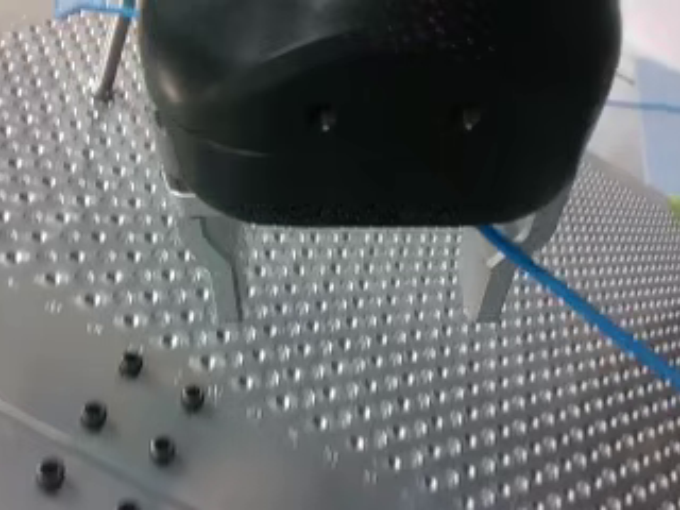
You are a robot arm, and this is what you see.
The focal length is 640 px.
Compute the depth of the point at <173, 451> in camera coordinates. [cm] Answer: About 25.0 cm
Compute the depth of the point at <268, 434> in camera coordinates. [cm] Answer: About 28.3 cm
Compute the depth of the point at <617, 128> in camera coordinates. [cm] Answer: About 104.6 cm
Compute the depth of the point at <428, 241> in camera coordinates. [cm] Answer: About 48.4 cm
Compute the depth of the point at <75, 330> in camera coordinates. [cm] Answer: About 27.6 cm
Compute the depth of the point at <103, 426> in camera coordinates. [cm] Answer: About 24.8 cm
